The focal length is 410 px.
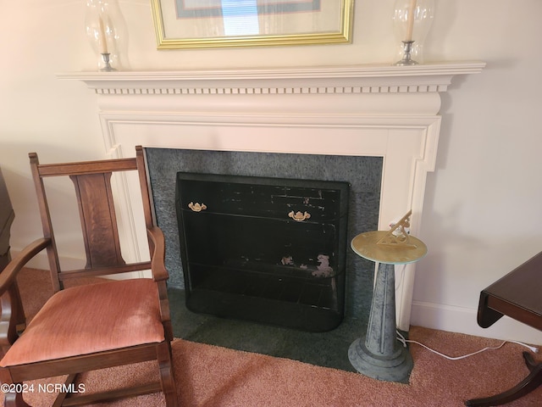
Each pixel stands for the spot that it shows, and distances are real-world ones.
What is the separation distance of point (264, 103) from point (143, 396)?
52.3 inches

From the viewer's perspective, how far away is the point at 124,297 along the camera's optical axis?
1606 millimetres

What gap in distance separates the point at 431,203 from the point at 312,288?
73cm

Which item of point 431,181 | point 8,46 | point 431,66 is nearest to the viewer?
point 431,66

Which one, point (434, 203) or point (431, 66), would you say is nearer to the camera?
point (431, 66)

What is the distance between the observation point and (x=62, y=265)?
2.56m

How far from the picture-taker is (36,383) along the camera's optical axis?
177cm

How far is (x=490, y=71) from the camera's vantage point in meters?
1.54

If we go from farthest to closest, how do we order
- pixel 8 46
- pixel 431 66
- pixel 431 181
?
1. pixel 8 46
2. pixel 431 181
3. pixel 431 66

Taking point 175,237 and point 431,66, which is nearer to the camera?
point 431,66

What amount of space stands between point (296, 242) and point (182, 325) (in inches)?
28.7

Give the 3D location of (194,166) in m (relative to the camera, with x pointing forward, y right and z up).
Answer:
(2.06, -0.39, 0.19)

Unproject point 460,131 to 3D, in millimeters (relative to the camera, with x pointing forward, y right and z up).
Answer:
(1647, 766, 289)

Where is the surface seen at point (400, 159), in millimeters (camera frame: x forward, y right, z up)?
(1725, 547, 185)

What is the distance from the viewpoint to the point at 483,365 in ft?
5.81

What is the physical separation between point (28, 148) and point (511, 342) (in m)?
2.69

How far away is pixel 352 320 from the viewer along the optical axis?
2.09 metres

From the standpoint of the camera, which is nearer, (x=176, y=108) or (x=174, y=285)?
(x=176, y=108)

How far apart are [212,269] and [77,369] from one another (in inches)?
35.6

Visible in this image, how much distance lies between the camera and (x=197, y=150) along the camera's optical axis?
202 cm

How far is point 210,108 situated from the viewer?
1849 mm

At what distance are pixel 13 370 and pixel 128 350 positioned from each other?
36 centimetres

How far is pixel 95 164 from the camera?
1.67 meters
